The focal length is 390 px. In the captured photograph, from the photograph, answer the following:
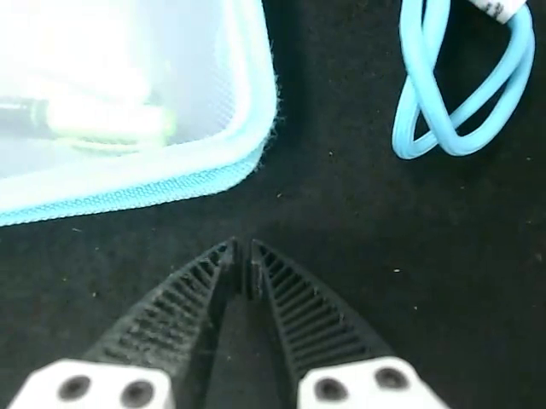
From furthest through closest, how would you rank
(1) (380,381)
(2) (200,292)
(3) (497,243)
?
(3) (497,243)
(2) (200,292)
(1) (380,381)

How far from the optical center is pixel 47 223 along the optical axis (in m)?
0.143

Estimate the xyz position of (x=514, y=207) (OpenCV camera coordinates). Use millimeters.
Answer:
(87, 3, 138)

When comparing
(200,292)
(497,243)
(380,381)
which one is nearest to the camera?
(380,381)

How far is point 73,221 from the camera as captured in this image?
0.143 metres

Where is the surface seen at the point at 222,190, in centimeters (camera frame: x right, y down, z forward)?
(-1.7, -0.3, 14.1)

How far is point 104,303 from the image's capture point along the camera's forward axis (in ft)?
0.459

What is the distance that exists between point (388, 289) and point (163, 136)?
0.318 ft

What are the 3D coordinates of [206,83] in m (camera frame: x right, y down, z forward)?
(-0.023, -0.043, 0.143)

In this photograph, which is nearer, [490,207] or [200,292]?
[200,292]

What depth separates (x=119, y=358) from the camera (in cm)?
8.4

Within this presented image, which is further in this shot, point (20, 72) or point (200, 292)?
point (20, 72)

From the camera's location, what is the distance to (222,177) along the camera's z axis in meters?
0.134

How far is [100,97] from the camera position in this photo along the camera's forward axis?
144 millimetres

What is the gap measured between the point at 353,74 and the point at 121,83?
0.086 m

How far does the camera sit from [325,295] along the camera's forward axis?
10.3cm

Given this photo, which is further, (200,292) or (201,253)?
(201,253)

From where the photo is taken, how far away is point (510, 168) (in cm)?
13.8

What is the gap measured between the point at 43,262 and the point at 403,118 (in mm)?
133

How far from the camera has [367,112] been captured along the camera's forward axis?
141 millimetres

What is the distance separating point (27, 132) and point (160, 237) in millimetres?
63

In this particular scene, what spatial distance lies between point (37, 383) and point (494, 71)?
0.159m

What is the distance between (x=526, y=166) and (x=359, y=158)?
59mm
